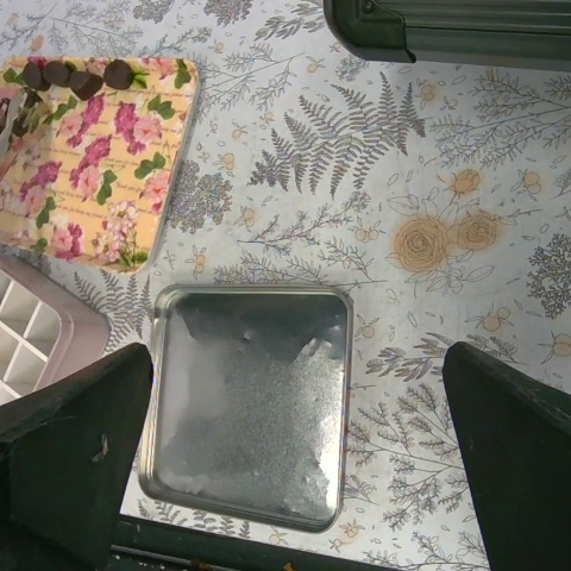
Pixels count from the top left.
To push the pink gridded box at (x=12, y=333) off the farther of the photo's left and right edges, which side of it do I poke, right or left?
(1) left
(2) right
1
Suppose the image is cut down the middle and the two halves trade places. Would the part of the pink gridded box at (x=12, y=333) then sit in the left-hand half?
(1) yes
(2) no
2
